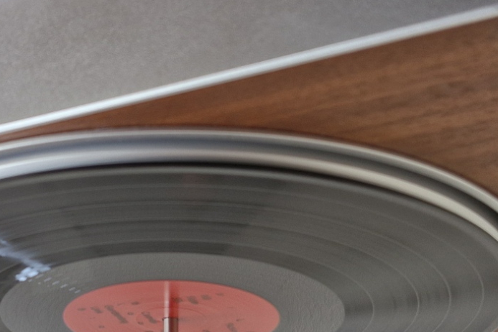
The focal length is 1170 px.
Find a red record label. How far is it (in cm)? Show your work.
Pixel: (172, 317)
Endpoints: (64, 314), (280, 317)
Span in the image = sqrt((280 - 64)**2 + (317 - 314)**2) = 216 px
Real span ~ 10.5 cm
Distance from the camera = focal length * real span / span in the image = 1170 * 10.5 / 216 = 56.9 cm
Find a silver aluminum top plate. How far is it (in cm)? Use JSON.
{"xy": [72, 40], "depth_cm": 41.7}
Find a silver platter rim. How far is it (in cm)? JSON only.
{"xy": [182, 151], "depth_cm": 42.8}
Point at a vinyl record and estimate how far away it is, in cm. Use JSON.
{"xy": [187, 261], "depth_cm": 51.6}
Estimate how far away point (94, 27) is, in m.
0.414
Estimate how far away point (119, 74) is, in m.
0.402
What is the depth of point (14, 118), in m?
0.416
